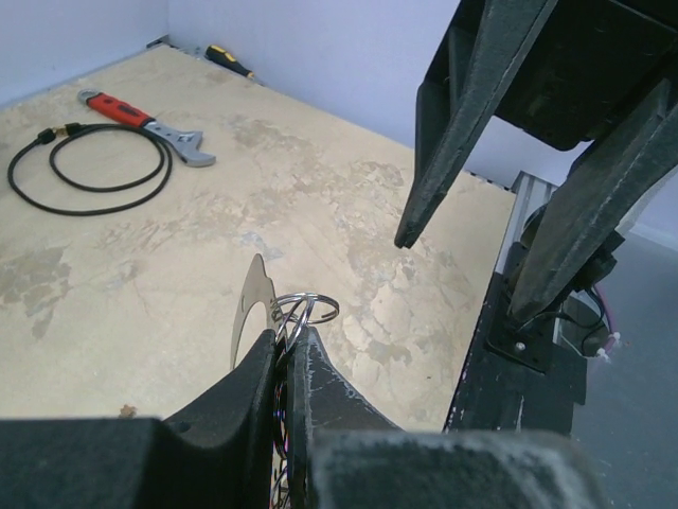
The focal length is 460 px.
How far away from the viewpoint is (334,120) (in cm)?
78.6

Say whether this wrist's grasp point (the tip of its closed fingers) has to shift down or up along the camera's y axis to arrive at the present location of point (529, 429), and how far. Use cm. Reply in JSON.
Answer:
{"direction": "down", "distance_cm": 14.3}

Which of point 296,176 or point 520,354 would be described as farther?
point 296,176

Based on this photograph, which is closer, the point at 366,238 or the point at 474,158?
the point at 366,238

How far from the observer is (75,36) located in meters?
0.72

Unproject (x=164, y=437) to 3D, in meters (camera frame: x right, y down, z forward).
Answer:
(-0.014, 0.015, 0.037)

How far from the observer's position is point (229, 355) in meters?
0.43

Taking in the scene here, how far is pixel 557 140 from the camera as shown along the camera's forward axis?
161mm

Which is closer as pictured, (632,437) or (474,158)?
(632,437)

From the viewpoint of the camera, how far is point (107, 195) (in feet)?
1.79

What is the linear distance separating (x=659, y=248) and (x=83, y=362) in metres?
0.79

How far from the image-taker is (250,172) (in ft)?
2.09

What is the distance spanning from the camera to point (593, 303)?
0.58 metres

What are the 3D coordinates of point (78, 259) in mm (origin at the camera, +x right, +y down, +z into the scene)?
(-279, 5, 471)

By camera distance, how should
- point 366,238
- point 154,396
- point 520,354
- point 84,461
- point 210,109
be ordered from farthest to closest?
point 210,109 > point 366,238 > point 520,354 > point 154,396 > point 84,461

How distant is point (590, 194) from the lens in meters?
0.13

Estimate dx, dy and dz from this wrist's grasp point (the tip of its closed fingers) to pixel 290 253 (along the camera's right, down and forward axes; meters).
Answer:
(-0.043, -0.026, 0.396)

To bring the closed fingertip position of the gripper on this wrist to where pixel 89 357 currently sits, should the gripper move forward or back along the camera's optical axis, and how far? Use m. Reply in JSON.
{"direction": "forward", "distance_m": 0.253}

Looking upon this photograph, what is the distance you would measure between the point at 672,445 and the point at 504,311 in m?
0.20

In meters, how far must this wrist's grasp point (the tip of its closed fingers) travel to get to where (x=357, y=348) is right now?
0.33

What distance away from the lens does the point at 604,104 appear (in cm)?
14.3

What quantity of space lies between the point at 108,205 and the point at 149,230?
6.7 cm

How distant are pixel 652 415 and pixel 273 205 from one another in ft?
1.60

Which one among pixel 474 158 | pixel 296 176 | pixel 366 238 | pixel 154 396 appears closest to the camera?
pixel 154 396

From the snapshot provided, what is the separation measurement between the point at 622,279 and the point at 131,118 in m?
0.73

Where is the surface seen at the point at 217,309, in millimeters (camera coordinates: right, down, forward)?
(-127, 57, 467)

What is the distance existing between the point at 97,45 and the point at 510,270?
764mm
